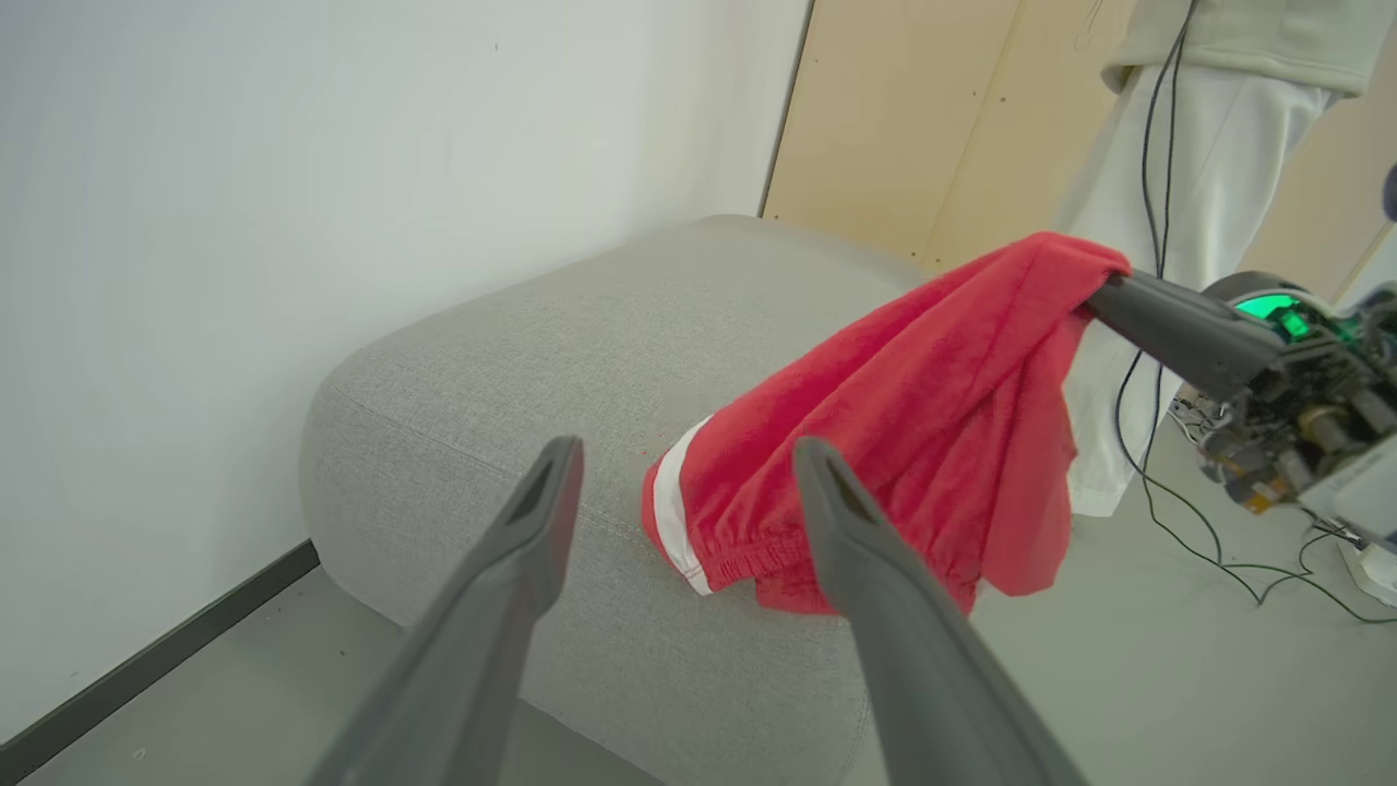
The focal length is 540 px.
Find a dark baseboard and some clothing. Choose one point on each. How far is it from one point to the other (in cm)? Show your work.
Dark baseboard: pixel (225, 607), depth ≈ 55.3 cm
Clothing: pixel (929, 389), depth ≈ 20.7 cm
Gap across the image ≈ 64.7 cm
Depth gap = 55.3 - 20.7 = 34.6 cm
Total distance = √(gap across the image² + depth gap²) = √(64.7² + 34.6²) = 73.4 cm
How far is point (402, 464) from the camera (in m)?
0.41
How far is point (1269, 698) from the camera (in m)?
0.73
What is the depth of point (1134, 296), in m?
0.18
